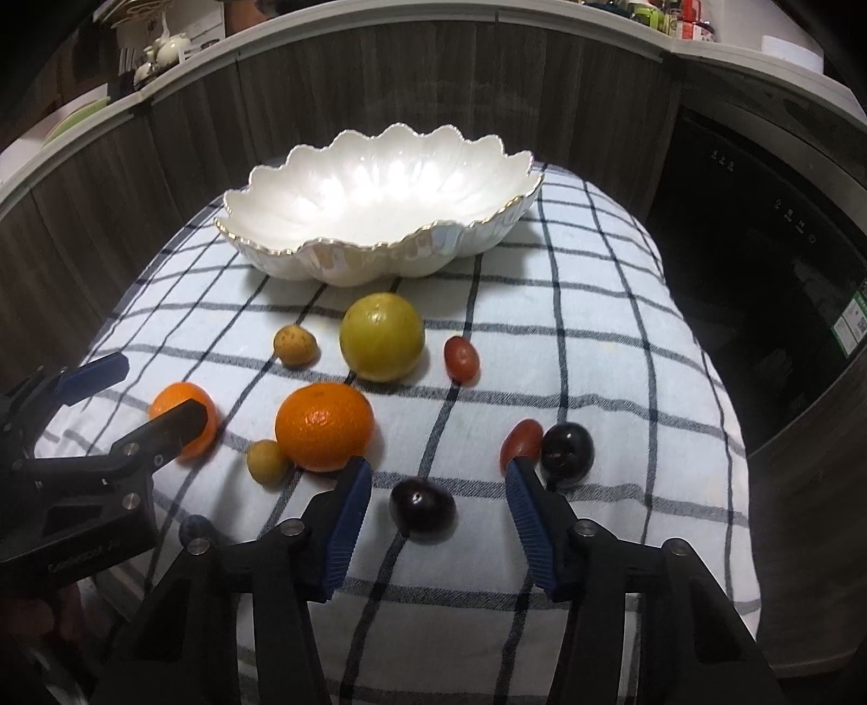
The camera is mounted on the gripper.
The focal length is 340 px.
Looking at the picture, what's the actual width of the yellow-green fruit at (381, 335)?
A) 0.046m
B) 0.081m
A
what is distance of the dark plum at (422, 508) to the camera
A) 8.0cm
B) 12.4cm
B
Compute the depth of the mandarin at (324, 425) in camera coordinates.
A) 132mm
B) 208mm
A
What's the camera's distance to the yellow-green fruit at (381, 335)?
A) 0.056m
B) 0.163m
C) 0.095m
B
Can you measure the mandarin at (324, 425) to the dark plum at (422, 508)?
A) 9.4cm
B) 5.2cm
B
